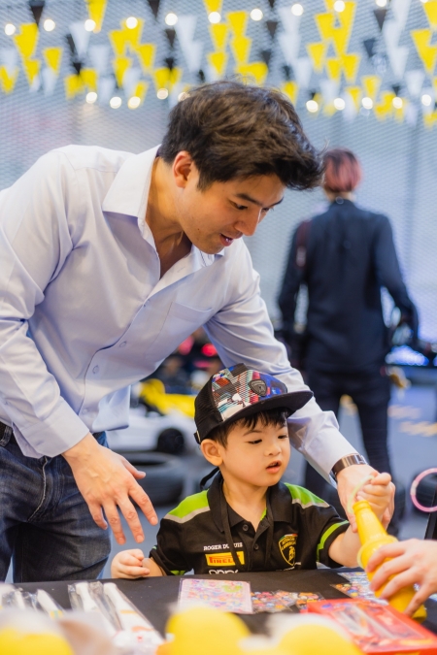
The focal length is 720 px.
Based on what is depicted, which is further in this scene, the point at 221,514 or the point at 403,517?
the point at 403,517

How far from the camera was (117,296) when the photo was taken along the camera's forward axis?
165 centimetres

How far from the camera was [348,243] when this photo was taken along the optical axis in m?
3.54

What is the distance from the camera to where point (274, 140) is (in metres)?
1.41

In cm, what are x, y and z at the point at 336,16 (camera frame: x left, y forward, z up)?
(-120, 734, 315)

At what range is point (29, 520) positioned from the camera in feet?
5.49

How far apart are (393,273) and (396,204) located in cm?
633

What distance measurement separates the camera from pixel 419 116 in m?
9.26

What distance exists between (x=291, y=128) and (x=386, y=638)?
0.96 m

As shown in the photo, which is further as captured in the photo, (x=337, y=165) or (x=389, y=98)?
(x=389, y=98)

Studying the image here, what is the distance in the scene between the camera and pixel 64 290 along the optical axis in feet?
5.22

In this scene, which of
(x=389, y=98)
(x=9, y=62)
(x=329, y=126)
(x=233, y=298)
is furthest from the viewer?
(x=329, y=126)

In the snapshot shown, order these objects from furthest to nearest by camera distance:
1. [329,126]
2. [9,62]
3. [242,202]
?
[329,126]
[9,62]
[242,202]

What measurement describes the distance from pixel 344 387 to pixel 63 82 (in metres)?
6.57

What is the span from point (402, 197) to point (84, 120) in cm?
417

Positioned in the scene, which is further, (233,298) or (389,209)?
(389,209)

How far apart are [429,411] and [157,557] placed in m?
7.02

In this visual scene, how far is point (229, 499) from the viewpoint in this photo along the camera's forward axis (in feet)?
5.66

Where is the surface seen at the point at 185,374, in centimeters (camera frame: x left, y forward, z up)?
(32, 701, -45)

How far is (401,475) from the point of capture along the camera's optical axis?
16.9 ft

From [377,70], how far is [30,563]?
799 centimetres

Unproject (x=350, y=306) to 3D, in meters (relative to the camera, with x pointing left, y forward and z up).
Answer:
(-0.65, 3.55, 0.10)

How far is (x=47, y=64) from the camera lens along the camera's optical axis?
7.75 metres
